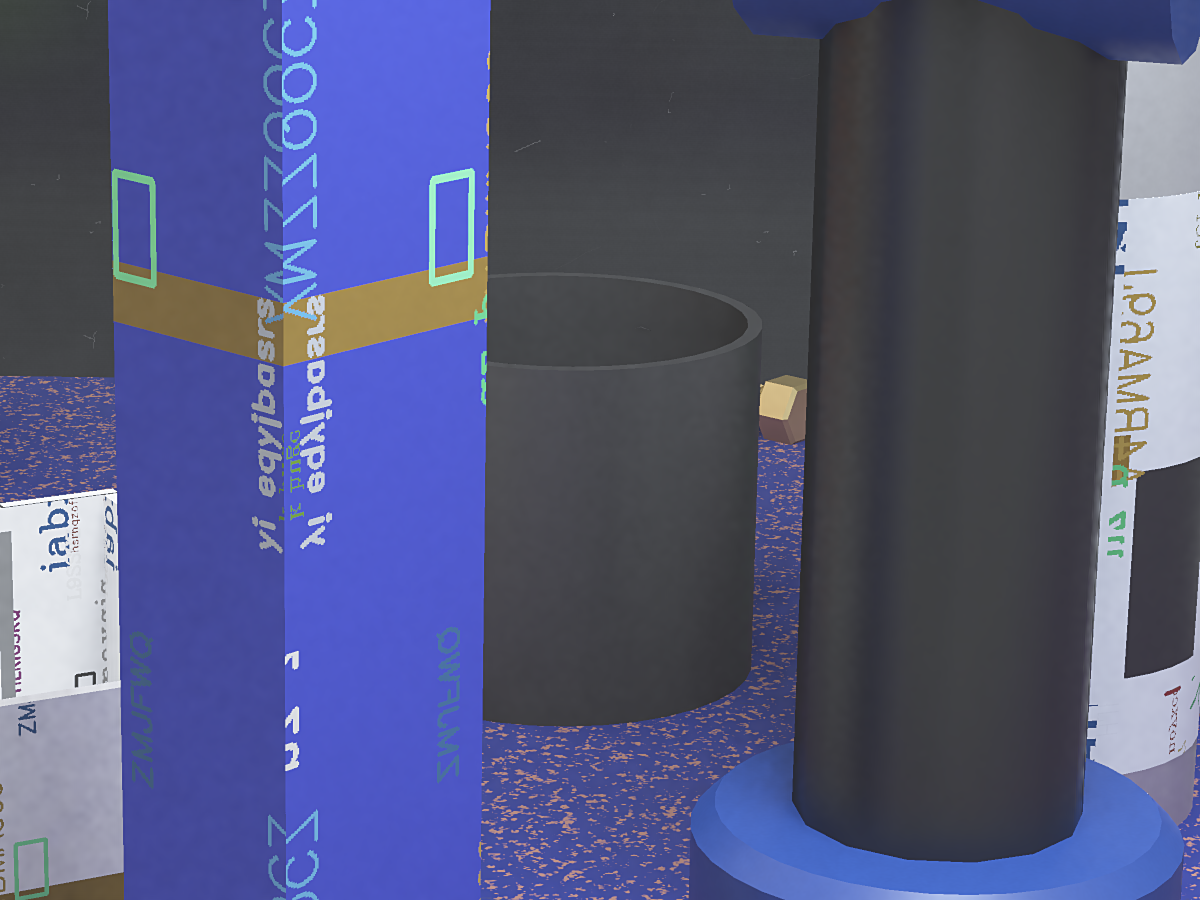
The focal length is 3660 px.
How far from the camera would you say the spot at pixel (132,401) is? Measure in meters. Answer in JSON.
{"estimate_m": 0.522}
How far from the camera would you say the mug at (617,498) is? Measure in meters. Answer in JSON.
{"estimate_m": 0.740}
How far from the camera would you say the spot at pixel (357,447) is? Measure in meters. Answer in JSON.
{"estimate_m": 0.513}
